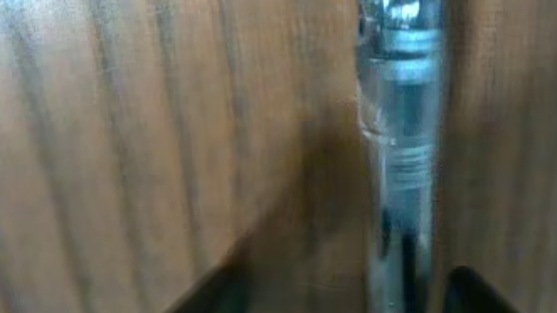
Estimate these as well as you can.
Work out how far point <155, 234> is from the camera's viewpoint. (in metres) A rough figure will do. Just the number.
0.10
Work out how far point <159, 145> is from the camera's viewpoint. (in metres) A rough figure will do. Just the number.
0.09
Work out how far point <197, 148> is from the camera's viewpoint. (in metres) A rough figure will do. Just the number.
0.09
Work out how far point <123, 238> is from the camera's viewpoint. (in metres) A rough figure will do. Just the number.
0.10
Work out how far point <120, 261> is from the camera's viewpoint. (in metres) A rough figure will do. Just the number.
0.10
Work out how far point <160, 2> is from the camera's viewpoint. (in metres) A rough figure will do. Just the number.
0.08
